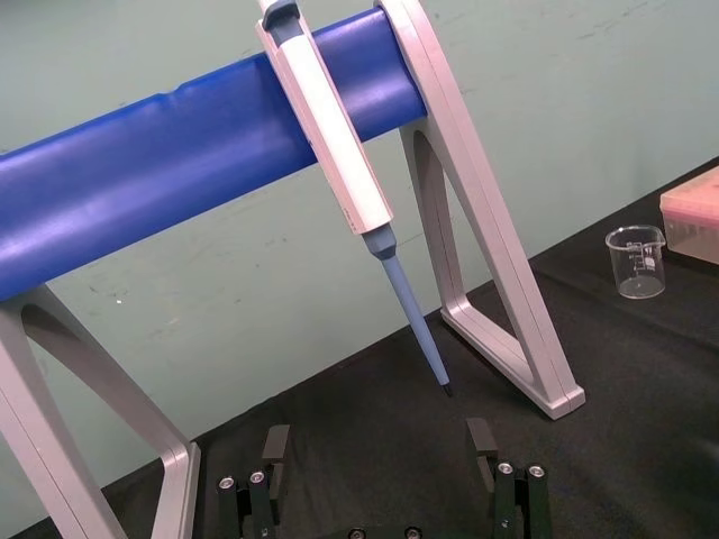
Q1. Work out how far the spot at (110, 447) is from the camera's viewpoint.
(A) 71.7 in (B) 15.7 in (C) 26.0 in (D) 43.2 in
A1. C

Q2. Straight-line distance, the spot at (626, 277) to the spot at (239, 254)?
(A) 91.2 in (B) 41.6 in (C) 19.0 in
A2. C

Q3. How far does the camera sit from the spot at (693, 182)?
(A) 6.9 in (B) 49.5 in (C) 25.6 in (D) 13.3 in
A3. D

Q4. distance from the spot at (139, 419) to the spot at (344, 401)?
(A) 1.9 in (B) 6.2 in (C) 3.4 in
A4. B

Q5. Tell me the distance between the camera and the spot at (626, 277).
(A) 12.8 in (B) 6.5 in
A5. A

